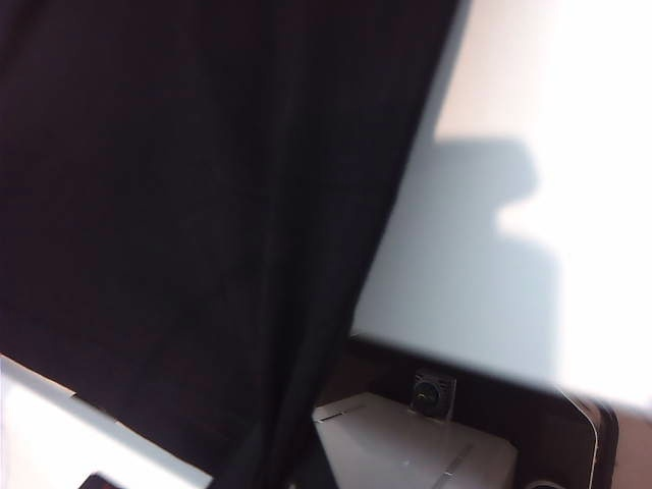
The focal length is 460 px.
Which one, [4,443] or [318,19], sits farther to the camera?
[4,443]

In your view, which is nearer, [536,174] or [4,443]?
[536,174]

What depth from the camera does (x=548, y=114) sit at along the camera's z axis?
0.17 meters

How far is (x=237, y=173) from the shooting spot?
0.24 meters

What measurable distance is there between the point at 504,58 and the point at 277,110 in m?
0.10

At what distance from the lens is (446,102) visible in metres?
0.19

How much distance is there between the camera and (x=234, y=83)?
0.782 ft

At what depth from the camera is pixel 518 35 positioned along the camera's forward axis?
176mm

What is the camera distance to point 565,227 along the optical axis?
0.17m

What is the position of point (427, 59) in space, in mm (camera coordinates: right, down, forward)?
(40, -76, 193)

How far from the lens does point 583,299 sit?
6.65 inches

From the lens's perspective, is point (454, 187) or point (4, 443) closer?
point (454, 187)

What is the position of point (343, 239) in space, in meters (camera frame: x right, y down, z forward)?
(0.005, -0.001, 0.211)

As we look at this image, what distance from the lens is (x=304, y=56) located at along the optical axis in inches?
8.33

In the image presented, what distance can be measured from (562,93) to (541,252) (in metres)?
0.06

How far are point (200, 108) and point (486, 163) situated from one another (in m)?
0.15

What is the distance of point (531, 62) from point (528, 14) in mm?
18
